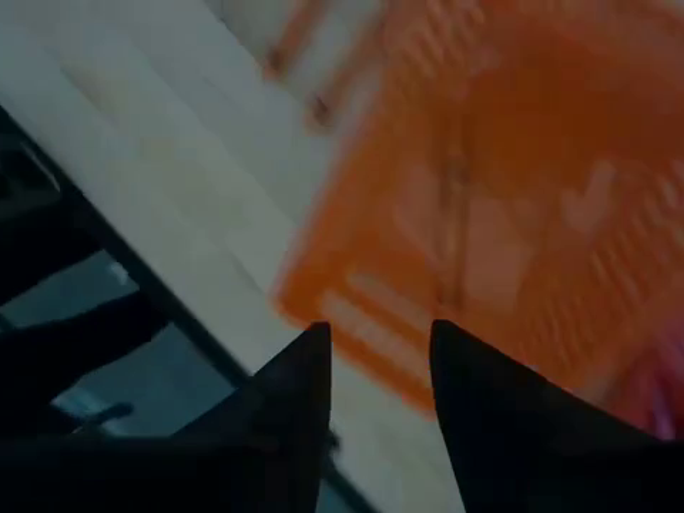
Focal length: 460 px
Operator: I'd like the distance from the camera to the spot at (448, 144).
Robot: That's 7.8 inches.
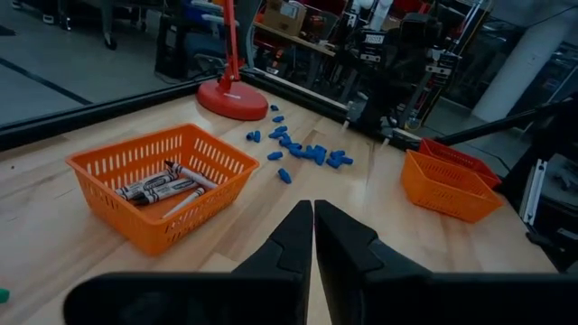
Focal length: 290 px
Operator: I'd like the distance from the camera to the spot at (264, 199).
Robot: That's 15.0 inches.
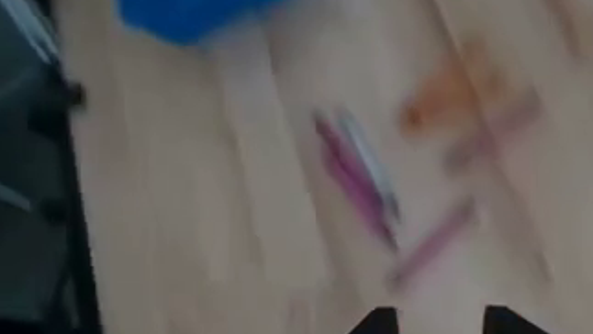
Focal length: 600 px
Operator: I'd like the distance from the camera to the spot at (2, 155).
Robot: That's 70.2 inches.
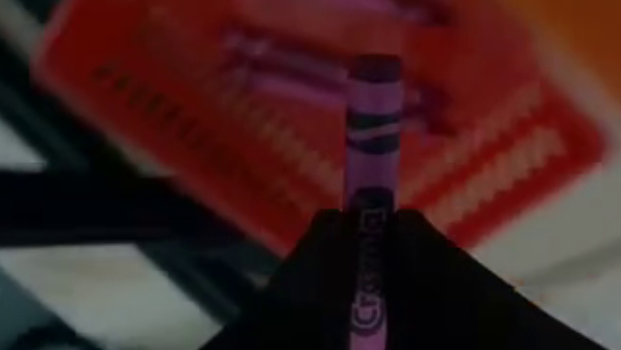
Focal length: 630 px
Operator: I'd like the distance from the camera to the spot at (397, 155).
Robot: That's 3.9 inches.
